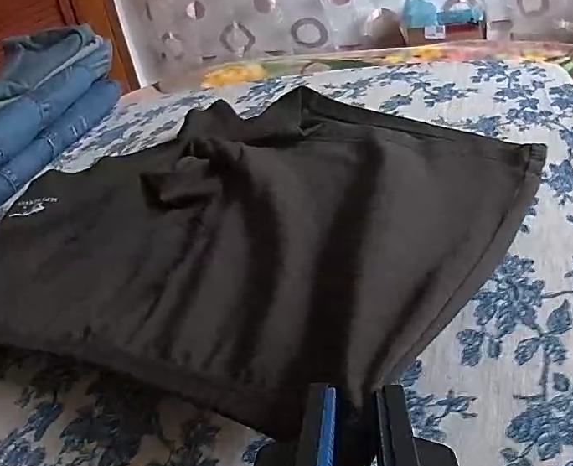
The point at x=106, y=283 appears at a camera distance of 11.2 in.
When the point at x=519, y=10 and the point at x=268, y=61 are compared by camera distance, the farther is the point at x=519, y=10.
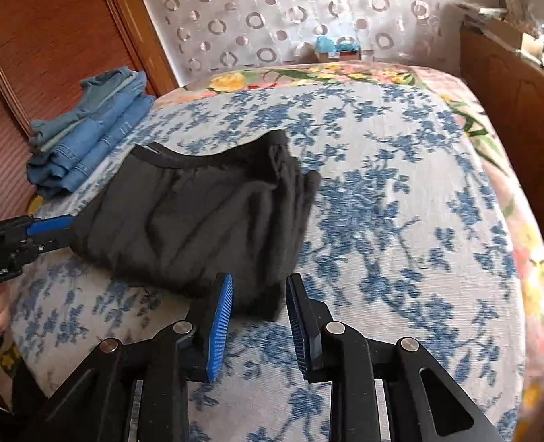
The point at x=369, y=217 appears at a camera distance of 6.6 in.
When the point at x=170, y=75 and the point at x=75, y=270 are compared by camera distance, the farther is the point at x=170, y=75.
